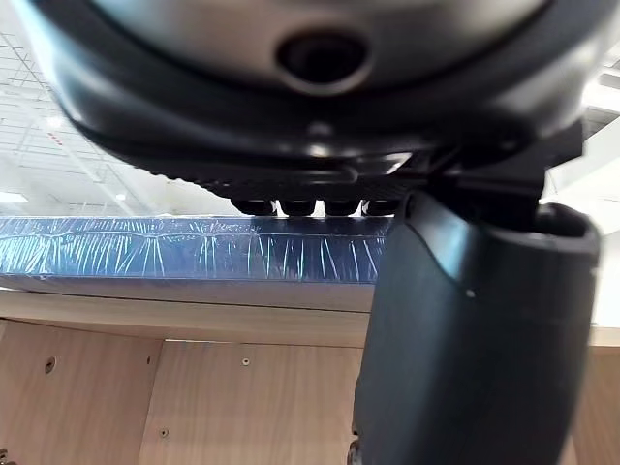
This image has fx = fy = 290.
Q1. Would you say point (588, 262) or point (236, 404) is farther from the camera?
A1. point (236, 404)

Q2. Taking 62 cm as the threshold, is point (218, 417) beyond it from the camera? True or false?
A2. False

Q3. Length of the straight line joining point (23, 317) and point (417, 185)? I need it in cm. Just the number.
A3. 25.0

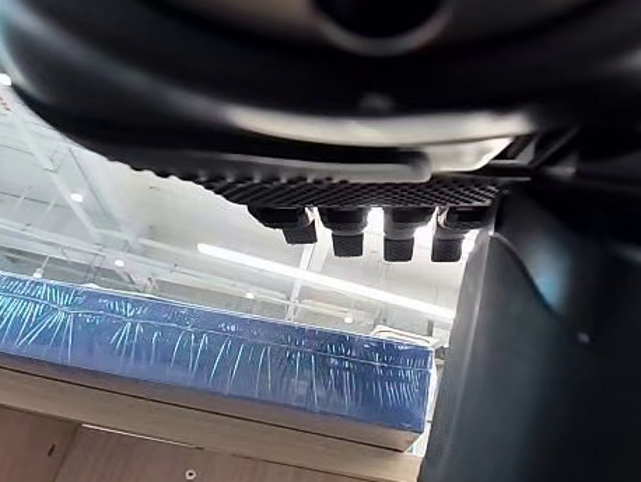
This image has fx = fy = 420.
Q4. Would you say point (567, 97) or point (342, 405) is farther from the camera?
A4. point (342, 405)

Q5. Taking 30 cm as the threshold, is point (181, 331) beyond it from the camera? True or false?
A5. False

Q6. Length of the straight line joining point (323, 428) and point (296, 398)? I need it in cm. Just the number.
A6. 3.5

